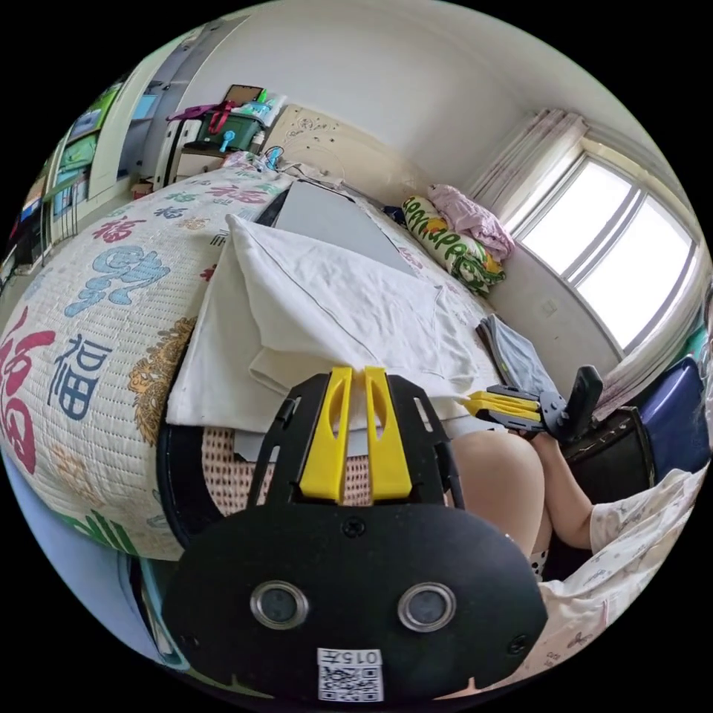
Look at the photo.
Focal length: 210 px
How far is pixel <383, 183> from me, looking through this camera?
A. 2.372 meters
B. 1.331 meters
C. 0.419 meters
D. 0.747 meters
A.
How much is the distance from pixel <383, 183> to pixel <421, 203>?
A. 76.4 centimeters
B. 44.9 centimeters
A.
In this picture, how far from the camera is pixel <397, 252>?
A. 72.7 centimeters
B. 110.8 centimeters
B.
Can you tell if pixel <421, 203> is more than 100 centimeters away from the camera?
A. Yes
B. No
A.
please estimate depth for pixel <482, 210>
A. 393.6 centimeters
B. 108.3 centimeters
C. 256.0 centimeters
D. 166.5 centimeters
D.
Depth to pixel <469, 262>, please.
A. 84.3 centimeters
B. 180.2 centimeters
B.
